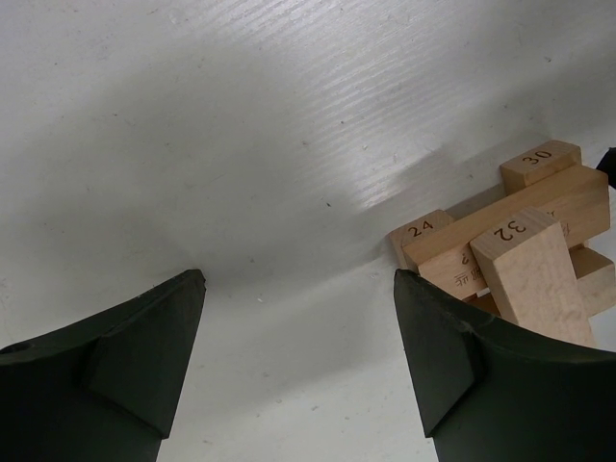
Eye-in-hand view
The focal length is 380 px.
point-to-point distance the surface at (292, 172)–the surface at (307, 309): 6.2 centimetres
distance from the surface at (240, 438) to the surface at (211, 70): 17.4 centimetres
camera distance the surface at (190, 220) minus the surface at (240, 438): -5.4 centimetres
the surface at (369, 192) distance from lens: 14.7 centimetres
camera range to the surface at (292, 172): 13.9 centimetres
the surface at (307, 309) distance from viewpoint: 16.6 centimetres
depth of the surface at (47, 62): 11.1 centimetres
